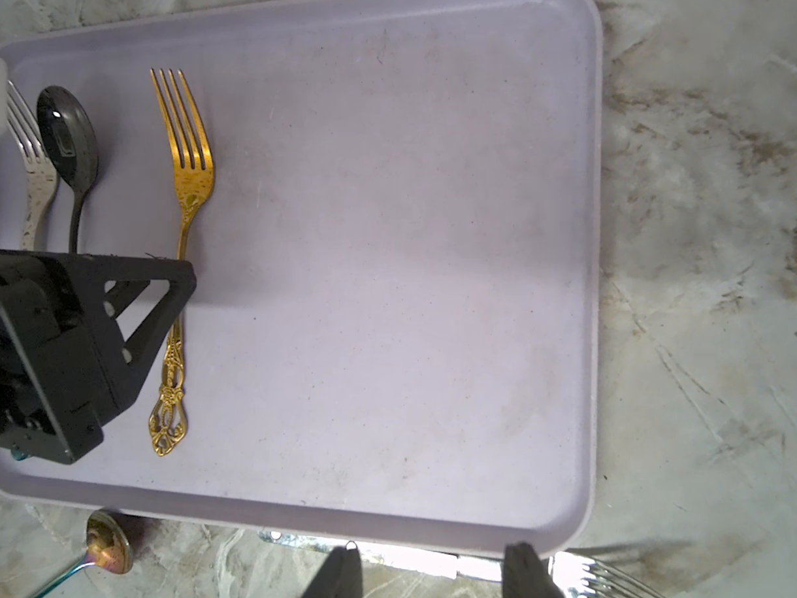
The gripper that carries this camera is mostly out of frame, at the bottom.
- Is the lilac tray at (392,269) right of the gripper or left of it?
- Left.
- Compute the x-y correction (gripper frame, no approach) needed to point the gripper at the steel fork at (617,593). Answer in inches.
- 3.6 in right; 5.0 in down.
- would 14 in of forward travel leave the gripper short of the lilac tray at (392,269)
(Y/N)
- N.
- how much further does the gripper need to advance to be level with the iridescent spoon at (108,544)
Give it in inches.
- 4.6 in.
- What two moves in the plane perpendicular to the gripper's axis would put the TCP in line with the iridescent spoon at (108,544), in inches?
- 7.8 in left; 5.7 in down.
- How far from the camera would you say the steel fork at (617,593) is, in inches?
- 8.7 in.
